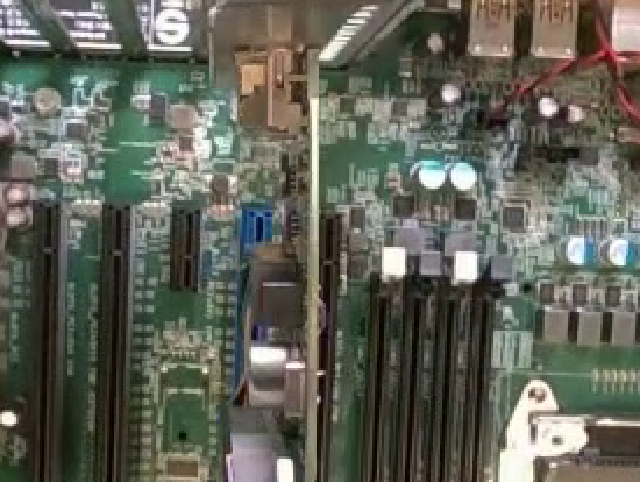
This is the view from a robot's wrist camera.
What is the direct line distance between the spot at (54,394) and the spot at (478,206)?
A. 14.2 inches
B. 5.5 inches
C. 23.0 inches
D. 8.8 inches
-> B.
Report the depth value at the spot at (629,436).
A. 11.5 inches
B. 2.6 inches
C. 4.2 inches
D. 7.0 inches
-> A.
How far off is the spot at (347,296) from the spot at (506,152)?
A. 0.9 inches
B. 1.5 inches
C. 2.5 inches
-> C.
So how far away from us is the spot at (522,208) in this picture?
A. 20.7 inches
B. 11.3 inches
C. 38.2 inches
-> B.
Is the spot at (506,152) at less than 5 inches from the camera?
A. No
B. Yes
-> A.
